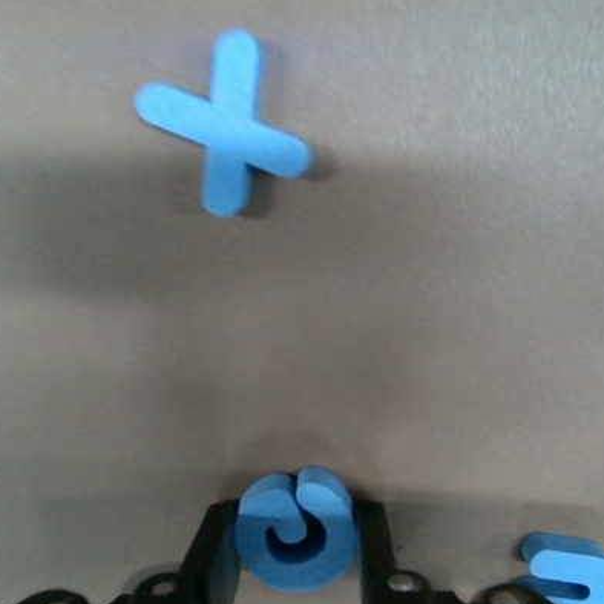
> Guess how far the curled blue letter is from the lens. [m] No need to be exact.
Approximately 0.15 m.
> In the real world, how wide is the curled blue letter in m? No need to be exact.
Approximately 0.03 m.
